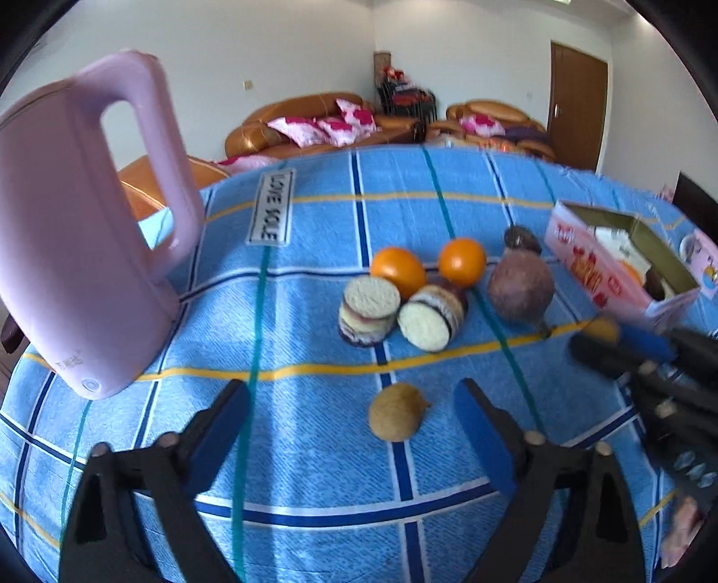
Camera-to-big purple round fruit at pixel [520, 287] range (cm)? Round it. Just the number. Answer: 14
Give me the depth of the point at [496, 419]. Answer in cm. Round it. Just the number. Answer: 8
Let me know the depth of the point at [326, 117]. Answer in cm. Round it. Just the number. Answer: 225
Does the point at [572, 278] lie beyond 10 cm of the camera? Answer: yes
